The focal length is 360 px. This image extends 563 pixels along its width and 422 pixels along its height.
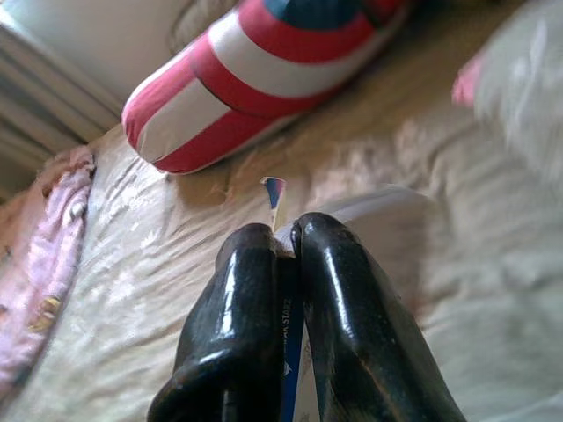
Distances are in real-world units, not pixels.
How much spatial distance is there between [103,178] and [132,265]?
51.1 cm

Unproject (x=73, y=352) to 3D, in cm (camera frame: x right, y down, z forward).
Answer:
(-34.3, 24.2, 58.9)

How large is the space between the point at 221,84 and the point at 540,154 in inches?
17.37

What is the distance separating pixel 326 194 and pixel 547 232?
0.254 m

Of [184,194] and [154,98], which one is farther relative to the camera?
[184,194]

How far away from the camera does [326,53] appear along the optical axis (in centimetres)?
52.7

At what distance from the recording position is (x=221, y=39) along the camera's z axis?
1.826ft

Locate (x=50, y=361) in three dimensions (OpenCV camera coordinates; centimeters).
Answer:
(-39.2, 26.6, 60.6)

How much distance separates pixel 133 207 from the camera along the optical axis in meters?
0.827

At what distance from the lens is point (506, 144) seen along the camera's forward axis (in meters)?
0.374

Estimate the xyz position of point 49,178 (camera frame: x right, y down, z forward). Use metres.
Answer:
(-0.748, -0.099, 1.149)

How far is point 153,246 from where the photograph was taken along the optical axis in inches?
26.30

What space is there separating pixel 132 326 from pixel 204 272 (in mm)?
146

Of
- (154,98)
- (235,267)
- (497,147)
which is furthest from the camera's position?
(154,98)

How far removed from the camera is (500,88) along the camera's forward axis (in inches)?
13.08

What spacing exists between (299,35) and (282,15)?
0.038 meters

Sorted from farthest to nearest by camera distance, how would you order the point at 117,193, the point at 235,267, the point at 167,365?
the point at 117,193
the point at 167,365
the point at 235,267

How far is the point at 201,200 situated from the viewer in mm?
675

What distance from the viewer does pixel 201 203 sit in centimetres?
66.8

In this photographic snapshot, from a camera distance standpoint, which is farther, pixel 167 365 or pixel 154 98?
pixel 154 98

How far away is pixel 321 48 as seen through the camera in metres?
0.523

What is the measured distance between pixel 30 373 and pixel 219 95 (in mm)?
582
